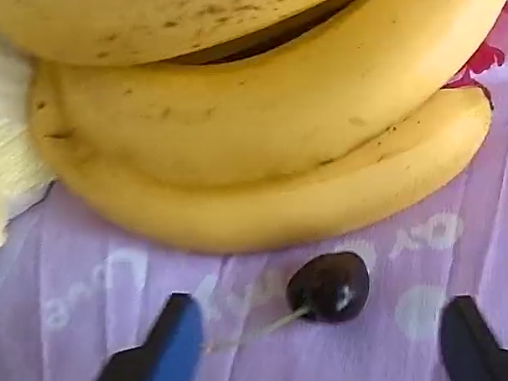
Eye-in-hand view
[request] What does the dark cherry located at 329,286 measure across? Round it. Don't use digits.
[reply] Three centimetres
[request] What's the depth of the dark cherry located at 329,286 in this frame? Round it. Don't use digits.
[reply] Sixteen centimetres
